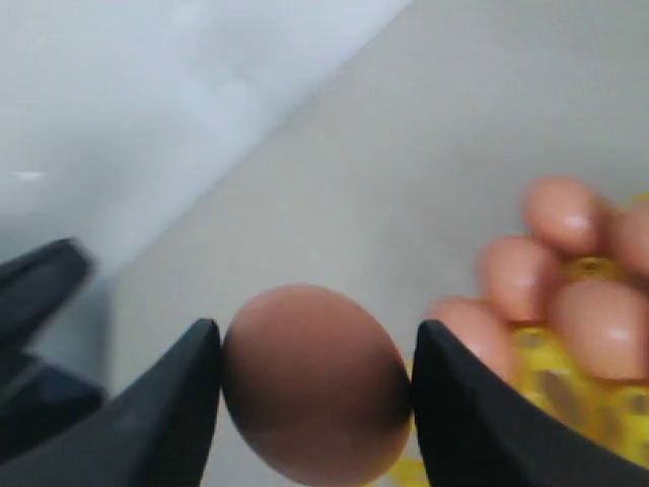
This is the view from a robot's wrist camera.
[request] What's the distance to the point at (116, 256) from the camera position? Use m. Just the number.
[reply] 0.725
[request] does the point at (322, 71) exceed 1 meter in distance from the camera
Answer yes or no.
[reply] no
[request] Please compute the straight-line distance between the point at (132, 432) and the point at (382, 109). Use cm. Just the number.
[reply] 53.7
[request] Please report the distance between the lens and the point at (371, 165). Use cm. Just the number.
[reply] 51.6
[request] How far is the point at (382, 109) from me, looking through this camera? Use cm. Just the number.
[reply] 57.6
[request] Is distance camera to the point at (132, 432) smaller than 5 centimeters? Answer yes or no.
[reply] no
